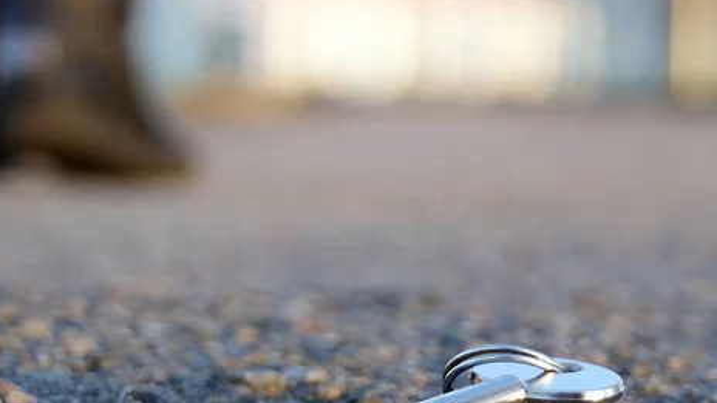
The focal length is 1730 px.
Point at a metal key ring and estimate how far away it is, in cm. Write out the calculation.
Position in the image: (499, 358)
Opposite edges: (445, 371), (563, 365)
Size in pixels = √((563 − 445)² + (371 − 365)²) = 118 px
Actual size ≈ 2.0 cm
Depth = focal length × actual size ÷ size in pixels = 1730 × 2.0 ÷ 118 = 29.3 cm
